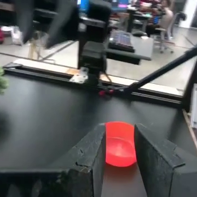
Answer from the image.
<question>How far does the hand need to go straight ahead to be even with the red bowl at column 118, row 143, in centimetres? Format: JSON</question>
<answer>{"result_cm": 30.0}</answer>
